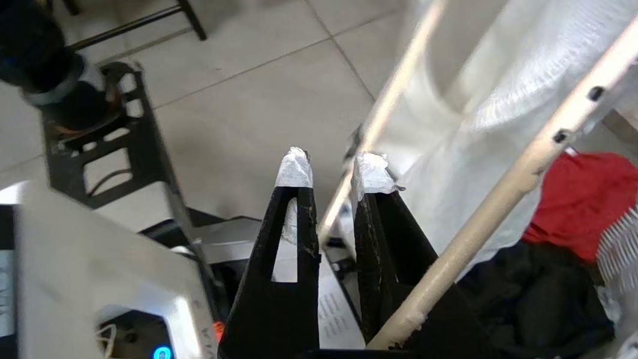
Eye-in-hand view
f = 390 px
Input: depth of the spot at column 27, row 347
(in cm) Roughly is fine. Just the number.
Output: 16
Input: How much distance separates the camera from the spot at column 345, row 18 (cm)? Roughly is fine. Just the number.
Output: 122
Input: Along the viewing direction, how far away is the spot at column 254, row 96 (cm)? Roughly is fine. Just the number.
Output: 111
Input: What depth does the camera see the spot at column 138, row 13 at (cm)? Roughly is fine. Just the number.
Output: 131
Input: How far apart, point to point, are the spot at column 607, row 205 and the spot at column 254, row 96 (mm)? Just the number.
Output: 861
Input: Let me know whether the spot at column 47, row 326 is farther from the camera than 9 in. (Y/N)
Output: N.
